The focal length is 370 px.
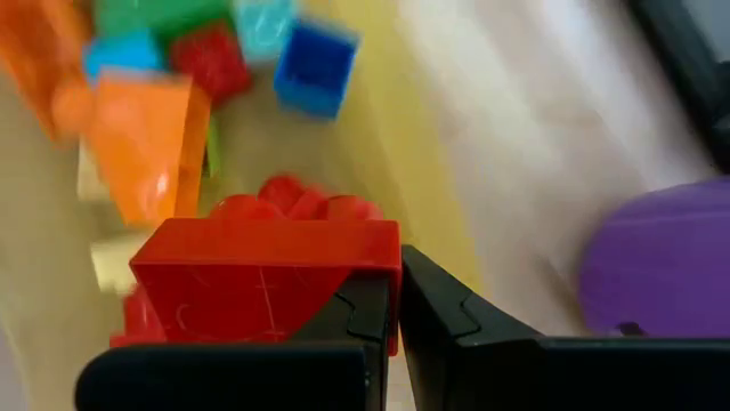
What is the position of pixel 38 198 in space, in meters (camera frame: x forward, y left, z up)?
(0.202, 0.179, 0.004)

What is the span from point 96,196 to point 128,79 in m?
0.070

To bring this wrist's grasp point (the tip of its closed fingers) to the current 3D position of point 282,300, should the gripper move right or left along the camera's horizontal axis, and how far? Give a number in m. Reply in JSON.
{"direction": "left", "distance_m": 0.030}

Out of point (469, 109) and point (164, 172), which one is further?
point (469, 109)

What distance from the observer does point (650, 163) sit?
0.826ft

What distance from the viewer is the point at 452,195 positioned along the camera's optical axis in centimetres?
23.3

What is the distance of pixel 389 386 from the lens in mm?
225

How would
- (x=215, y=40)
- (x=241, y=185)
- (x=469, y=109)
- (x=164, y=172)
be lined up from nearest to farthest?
(x=164, y=172) → (x=215, y=40) → (x=241, y=185) → (x=469, y=109)

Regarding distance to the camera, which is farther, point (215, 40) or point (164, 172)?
point (215, 40)

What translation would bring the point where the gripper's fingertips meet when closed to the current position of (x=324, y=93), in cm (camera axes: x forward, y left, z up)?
(5.9, 2.8, 6.9)

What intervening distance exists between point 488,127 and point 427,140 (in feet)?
0.138

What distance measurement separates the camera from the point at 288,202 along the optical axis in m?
0.185

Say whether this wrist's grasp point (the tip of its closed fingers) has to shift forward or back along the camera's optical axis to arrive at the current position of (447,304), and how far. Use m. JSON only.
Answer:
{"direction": "back", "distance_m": 0.037}

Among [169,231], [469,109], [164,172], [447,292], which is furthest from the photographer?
[469,109]

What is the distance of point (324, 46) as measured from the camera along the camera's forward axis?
0.560 ft

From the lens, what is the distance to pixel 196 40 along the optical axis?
19.2cm

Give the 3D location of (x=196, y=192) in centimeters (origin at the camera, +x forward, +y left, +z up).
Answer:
(17.8, 8.0, 0.6)

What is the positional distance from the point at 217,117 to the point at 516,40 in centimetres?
19.6

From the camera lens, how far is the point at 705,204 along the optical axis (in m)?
0.169

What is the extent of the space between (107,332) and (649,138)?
0.361 m

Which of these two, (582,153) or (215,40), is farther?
(582,153)

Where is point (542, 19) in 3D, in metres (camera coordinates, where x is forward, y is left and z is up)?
(0.246, -0.120, 0.123)

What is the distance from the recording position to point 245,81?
0.205m

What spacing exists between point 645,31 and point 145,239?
1.104ft

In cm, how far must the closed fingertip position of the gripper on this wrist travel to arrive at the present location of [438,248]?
12.6

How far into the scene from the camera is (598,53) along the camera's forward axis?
0.251m

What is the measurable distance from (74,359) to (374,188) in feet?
0.629
